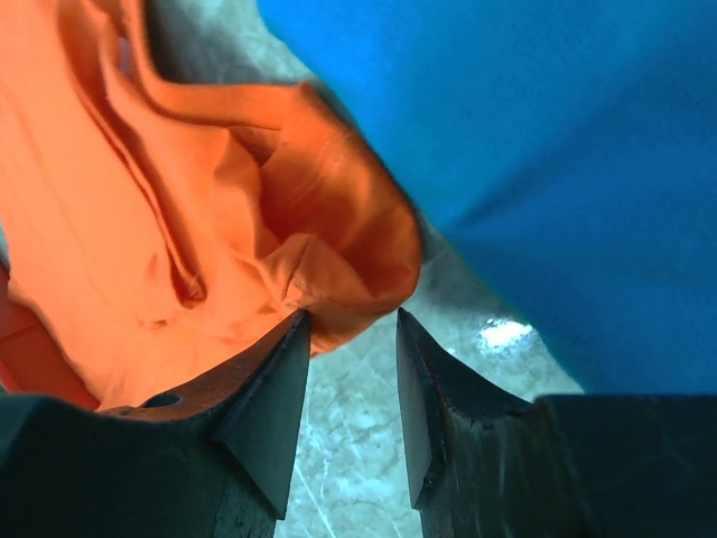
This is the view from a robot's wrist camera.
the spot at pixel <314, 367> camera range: 220 millimeters
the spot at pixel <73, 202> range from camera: 329 millimeters
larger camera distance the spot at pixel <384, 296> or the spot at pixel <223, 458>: the spot at pixel <384, 296>
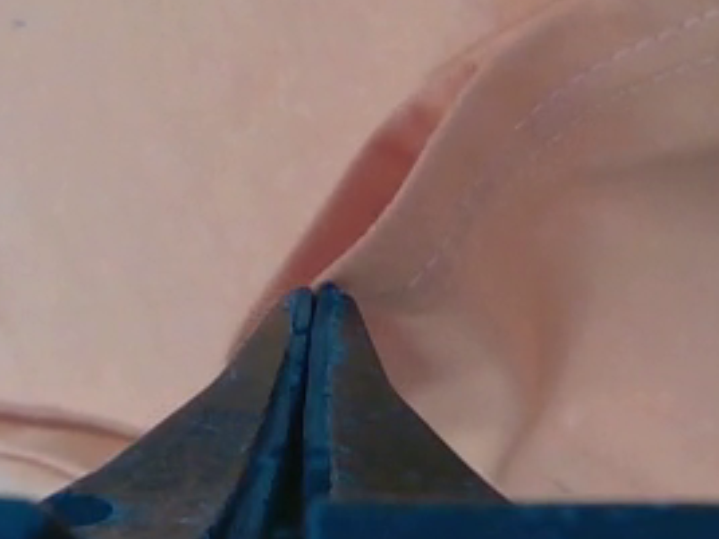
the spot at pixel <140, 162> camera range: 226 millimeters
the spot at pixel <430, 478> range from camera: 84 millimeters
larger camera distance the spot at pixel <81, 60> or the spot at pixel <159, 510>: the spot at pixel <81, 60>
